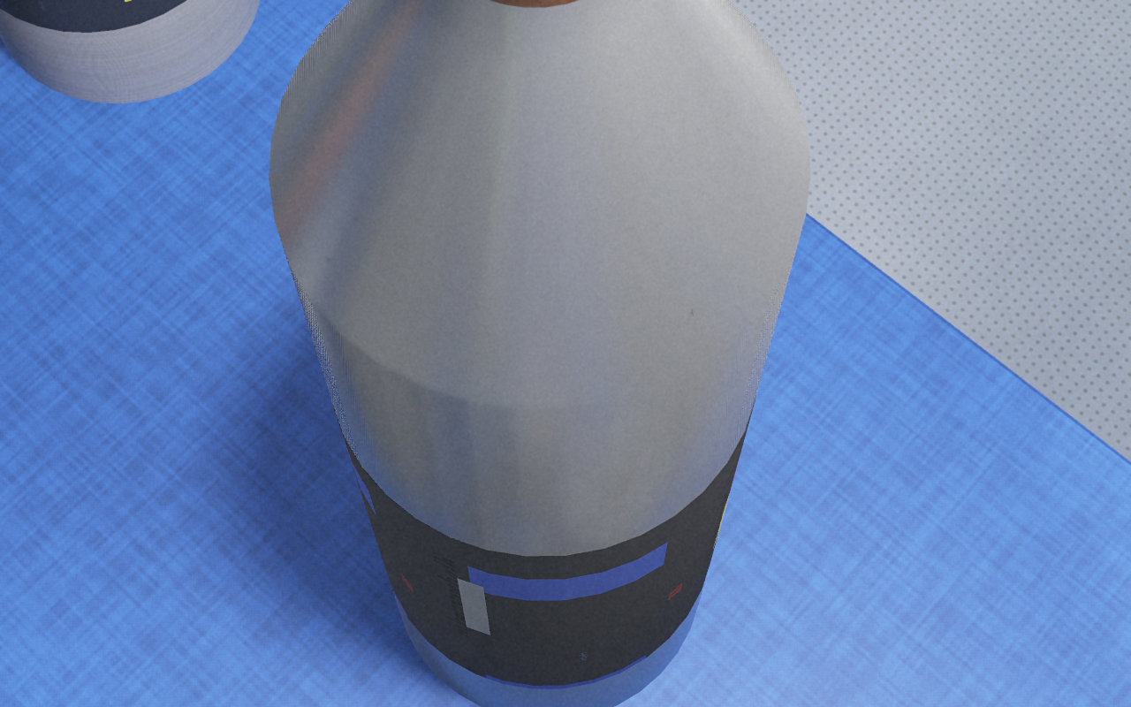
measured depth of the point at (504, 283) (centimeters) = 25.0
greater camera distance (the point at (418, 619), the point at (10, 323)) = point at (10, 323)
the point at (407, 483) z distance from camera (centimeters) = 31.9
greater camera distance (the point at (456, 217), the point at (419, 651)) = point at (419, 651)
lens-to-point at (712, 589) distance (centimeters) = 49.2
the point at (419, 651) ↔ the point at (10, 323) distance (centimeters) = 16.4
